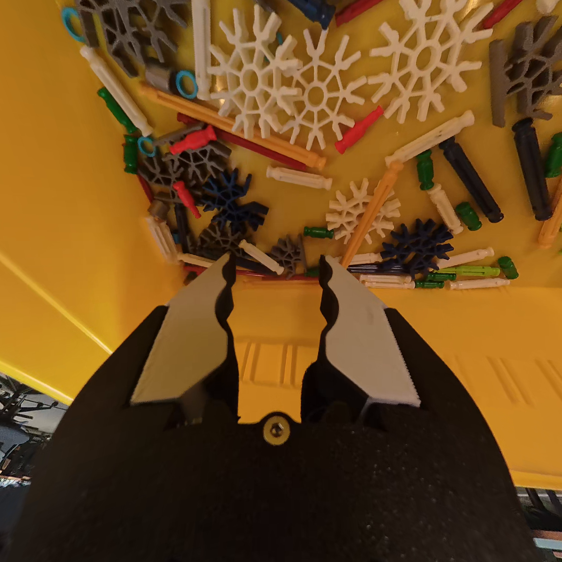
real distance the small grey connector seen at <289, 252> to the surface at <350, 302> - 6.5 cm
depth reading for the small grey connector seen at <289, 252> - 15.0 cm
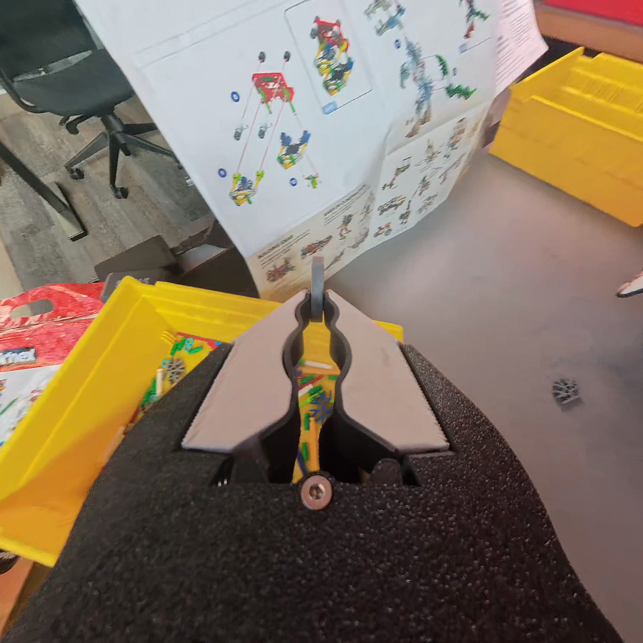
real distance the surface at <368, 128> to the small dark wheel seen at <317, 292> - 20.8 cm
depth reading for the small dark wheel seen at <317, 292> - 13.4 cm
